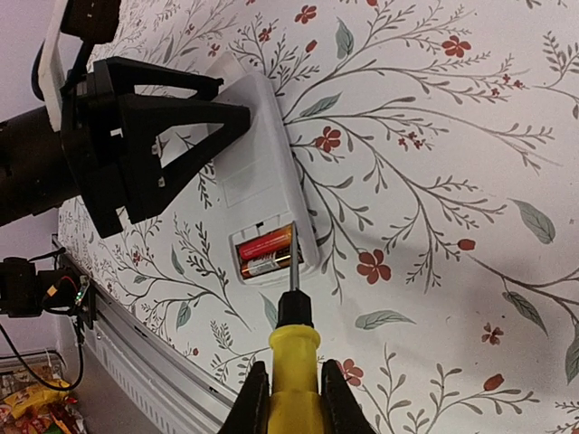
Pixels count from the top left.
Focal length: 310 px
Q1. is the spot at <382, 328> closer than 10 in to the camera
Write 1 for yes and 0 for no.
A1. 1

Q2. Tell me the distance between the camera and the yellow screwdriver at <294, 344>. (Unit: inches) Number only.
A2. 3.9

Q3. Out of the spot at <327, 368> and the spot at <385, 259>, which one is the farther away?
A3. spot at <385, 259>

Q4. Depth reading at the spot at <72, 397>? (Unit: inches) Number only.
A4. 19.5

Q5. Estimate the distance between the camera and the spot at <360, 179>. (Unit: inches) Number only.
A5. 6.2

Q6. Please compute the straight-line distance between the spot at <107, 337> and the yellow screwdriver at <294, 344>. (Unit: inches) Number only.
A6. 14.5

